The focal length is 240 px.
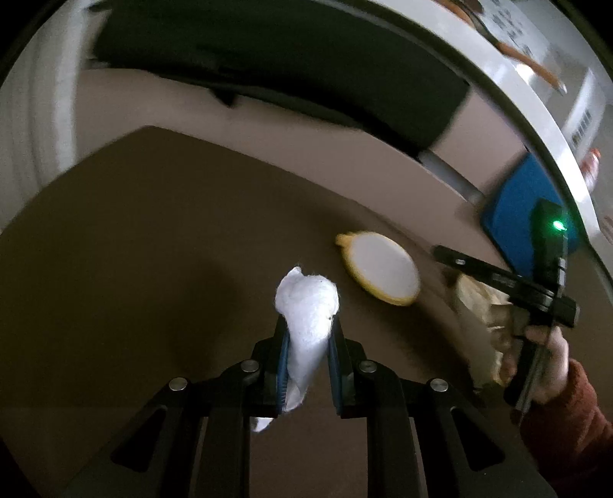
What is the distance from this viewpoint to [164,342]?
0.129m

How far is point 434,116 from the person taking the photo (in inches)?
9.59

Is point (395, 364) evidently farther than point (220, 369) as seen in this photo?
Yes

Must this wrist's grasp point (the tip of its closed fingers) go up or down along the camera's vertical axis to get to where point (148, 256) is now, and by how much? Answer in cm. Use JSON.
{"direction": "up", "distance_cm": 3.6}

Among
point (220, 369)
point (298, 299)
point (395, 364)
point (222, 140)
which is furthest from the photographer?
point (222, 140)

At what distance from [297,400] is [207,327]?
84 millimetres

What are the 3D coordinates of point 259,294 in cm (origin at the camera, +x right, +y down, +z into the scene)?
(-3.8, 2.9, 18.7)

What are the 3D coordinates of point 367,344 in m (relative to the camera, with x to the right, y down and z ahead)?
(0.054, 0.077, 0.197)

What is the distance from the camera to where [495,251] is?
379 mm

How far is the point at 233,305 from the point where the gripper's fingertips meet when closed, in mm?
69

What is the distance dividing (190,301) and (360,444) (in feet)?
0.545

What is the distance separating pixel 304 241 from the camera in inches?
9.98

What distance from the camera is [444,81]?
8.17 inches

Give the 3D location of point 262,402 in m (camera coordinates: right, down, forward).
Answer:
(-0.015, 0.048, 0.067)

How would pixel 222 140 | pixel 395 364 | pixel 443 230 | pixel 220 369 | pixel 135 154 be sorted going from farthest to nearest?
1. pixel 443 230
2. pixel 222 140
3. pixel 135 154
4. pixel 395 364
5. pixel 220 369

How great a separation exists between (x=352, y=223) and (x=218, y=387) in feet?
0.934

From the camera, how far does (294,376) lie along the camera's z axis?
101mm

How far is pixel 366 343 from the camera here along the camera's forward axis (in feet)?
0.648

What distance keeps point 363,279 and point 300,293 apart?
0.142 meters

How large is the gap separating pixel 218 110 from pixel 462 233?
0.472 m

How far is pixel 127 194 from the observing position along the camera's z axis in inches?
7.46

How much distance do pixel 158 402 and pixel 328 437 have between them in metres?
0.124

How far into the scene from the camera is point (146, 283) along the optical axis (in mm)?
148

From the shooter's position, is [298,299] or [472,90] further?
[472,90]

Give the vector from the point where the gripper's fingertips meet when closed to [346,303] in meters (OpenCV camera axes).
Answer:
(0.038, 0.007, 0.089)

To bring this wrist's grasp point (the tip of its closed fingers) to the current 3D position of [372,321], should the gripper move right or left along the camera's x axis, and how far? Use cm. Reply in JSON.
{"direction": "right", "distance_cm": 6.4}

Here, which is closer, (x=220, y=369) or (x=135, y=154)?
(x=220, y=369)
